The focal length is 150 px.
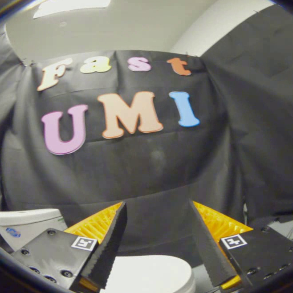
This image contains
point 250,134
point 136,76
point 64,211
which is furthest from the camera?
point 136,76

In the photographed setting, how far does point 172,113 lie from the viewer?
80.8 centimetres

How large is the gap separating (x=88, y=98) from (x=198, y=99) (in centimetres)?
68.8

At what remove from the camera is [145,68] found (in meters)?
0.88

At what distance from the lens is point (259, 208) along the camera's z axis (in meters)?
0.64

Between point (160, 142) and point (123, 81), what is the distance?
1.646ft

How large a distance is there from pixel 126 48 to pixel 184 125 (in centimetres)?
185.2

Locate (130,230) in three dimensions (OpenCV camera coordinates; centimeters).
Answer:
(-8.7, 46.8, 59.5)

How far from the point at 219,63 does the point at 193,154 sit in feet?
2.99

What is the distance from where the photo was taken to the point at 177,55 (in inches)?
39.52

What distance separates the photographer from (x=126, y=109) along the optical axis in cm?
75.9

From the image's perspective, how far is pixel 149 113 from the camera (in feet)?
2.54

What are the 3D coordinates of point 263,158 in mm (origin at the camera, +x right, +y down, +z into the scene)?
(692, 84, 663)

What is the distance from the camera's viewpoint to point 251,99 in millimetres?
714

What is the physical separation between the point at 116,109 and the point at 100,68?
1.327 ft

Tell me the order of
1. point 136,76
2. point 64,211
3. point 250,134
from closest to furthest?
point 64,211
point 250,134
point 136,76

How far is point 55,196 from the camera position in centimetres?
58.6

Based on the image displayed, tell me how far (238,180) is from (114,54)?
1.34 metres

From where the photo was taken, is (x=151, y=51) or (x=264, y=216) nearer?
(x=264, y=216)

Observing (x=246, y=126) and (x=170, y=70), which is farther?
(x=170, y=70)

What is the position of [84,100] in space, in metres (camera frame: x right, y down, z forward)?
(-0.357, -0.302, 0.744)

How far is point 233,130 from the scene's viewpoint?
85.0 cm

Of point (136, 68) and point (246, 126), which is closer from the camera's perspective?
point (246, 126)
